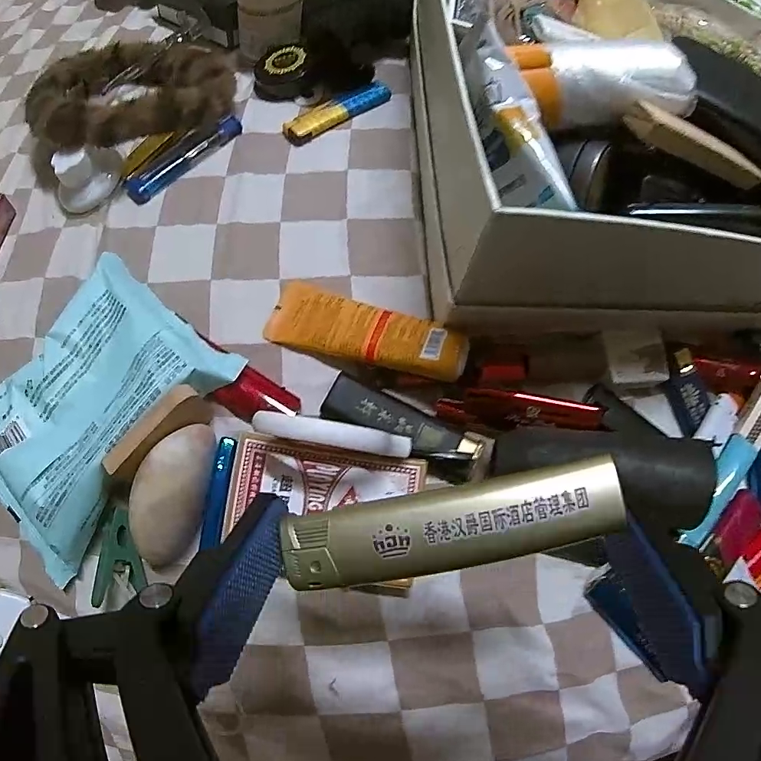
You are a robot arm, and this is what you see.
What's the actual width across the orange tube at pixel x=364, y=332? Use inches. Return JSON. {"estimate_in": 1.2}
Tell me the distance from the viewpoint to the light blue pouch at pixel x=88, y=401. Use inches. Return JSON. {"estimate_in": 6.9}
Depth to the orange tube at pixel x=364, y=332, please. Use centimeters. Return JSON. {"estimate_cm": 22.3}
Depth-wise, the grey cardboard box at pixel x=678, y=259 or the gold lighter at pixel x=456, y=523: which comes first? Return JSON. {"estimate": "gold lighter"}
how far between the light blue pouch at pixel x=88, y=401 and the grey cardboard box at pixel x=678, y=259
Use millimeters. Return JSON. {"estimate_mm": 271}
